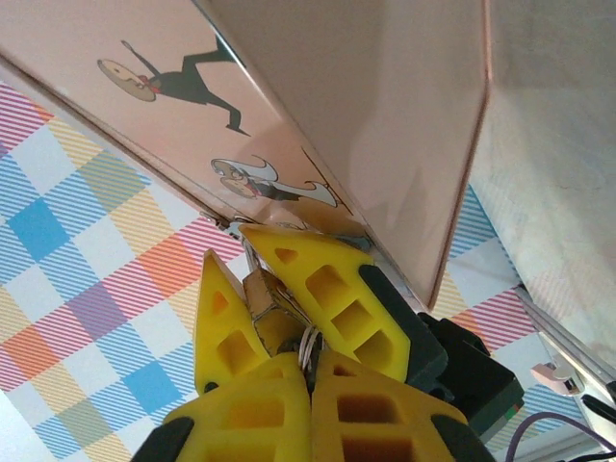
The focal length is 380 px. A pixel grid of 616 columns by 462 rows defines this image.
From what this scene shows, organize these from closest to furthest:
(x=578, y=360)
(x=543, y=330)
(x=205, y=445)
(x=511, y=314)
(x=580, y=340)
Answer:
1. (x=205, y=445)
2. (x=580, y=340)
3. (x=578, y=360)
4. (x=543, y=330)
5. (x=511, y=314)

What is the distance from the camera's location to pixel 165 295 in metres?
0.66

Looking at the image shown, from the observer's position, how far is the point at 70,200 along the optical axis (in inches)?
25.20

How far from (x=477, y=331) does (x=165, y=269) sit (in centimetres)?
53.1

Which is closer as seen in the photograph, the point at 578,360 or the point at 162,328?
the point at 578,360

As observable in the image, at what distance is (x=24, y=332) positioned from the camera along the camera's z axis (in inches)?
27.83

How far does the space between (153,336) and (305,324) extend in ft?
2.17

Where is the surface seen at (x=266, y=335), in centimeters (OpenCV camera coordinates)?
(-1.0, 2.7, 9.8)

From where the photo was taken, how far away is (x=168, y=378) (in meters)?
0.70

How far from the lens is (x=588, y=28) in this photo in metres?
0.16

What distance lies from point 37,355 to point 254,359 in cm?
81.4

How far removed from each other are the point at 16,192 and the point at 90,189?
13.9cm

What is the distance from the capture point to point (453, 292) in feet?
1.98

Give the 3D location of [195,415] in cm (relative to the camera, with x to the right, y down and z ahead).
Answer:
(-1.8, 3.1, 6.4)

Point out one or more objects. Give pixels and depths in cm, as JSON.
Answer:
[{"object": "padlock", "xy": [268, 312], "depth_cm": 9.7}]

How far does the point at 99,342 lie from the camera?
69.4cm

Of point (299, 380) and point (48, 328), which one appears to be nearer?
point (299, 380)

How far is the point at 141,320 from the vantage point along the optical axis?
67.5cm
